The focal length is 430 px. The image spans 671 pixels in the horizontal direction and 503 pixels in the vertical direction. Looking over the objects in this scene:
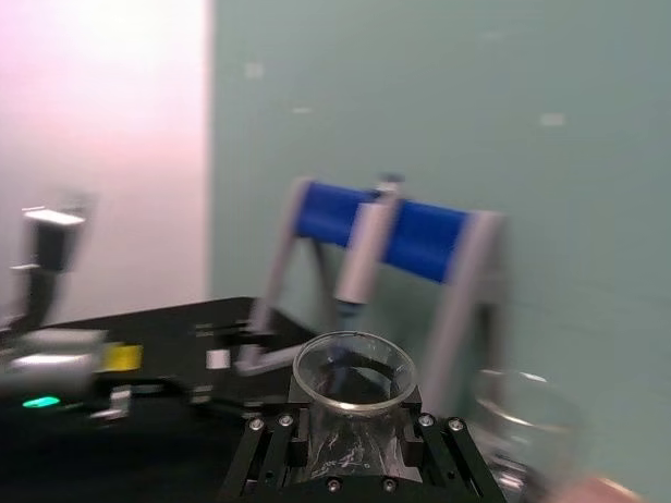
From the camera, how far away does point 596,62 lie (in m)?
0.369

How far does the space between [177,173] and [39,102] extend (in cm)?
29.4

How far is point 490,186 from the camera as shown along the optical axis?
460 mm

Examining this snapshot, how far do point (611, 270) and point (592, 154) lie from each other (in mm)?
104

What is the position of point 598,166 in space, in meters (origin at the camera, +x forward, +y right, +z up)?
(0.374, 0.230, 0.075)

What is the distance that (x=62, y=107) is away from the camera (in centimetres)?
86.1

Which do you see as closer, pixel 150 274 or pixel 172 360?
pixel 172 360

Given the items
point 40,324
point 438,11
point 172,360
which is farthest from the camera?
point 438,11

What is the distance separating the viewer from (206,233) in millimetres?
1091

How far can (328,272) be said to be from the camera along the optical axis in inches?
24.82

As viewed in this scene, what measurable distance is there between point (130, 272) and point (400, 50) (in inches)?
31.65

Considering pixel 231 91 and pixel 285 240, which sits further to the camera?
pixel 231 91

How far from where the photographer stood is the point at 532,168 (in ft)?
1.385

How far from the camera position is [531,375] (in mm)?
413

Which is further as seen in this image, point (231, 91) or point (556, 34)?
point (231, 91)

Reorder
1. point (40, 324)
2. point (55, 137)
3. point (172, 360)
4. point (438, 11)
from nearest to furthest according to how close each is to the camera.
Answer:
point (40, 324) < point (172, 360) < point (438, 11) < point (55, 137)

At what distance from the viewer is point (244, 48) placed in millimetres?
863

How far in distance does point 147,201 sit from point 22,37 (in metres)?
0.381

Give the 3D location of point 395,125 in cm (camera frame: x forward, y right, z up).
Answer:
(56.0, 7.9, 16.4)

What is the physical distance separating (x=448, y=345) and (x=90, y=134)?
876 millimetres

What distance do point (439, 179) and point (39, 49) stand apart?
2.686 feet

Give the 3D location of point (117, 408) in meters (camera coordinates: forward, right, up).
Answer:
(0.322, -0.166, -0.120)

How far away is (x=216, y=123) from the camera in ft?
3.284
